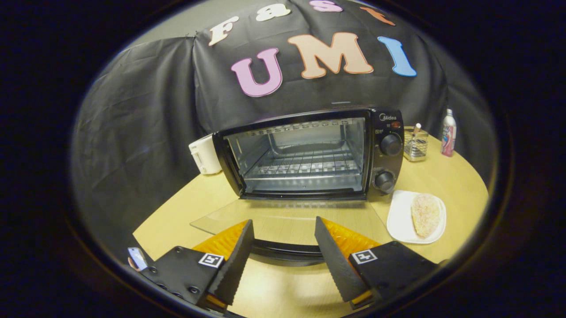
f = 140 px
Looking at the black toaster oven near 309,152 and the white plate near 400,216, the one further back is the black toaster oven.
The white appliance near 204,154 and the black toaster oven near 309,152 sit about 39.9 cm from each other.
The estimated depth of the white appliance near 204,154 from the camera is 50.5 cm.
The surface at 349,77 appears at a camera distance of 49.7 cm.
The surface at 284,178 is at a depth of 33.5 cm.
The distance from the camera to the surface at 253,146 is 35.7 cm.
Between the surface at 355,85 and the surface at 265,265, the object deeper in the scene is the surface at 355,85.
